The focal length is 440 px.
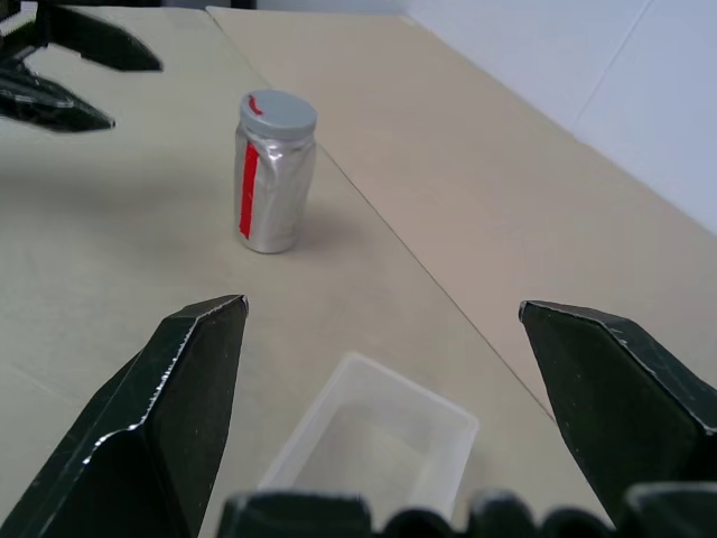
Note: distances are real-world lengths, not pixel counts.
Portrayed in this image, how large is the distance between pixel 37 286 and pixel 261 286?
132 millimetres

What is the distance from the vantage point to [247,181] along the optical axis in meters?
0.286

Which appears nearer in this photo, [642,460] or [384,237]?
[642,460]

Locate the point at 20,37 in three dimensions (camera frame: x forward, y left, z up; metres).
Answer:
(0.242, 0.185, 0.130)

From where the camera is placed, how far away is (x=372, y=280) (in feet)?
1.103

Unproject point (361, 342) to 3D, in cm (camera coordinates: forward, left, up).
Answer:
(28.9, -0.5, -4.7)

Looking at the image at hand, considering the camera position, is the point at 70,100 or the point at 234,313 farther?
the point at 70,100

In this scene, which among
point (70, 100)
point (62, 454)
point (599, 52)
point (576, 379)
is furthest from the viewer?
point (599, 52)

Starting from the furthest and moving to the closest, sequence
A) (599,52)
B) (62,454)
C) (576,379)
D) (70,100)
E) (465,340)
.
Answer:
(599,52), (465,340), (70,100), (576,379), (62,454)

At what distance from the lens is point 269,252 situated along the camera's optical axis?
1.066 ft

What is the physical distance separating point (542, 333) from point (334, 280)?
23.9 centimetres

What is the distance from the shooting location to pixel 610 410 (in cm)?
7.2

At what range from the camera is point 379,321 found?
308 mm

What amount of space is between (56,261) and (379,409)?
21.8 centimetres

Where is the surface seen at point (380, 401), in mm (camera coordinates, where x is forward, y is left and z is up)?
(247, -15, -74)

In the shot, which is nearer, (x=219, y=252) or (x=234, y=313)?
(x=234, y=313)

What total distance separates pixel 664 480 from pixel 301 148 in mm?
249

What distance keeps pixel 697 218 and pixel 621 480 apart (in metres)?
0.611

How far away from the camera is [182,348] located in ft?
0.225

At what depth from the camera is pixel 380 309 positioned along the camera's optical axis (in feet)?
1.036

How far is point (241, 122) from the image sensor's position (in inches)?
10.48

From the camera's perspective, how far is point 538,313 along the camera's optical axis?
0.095 meters
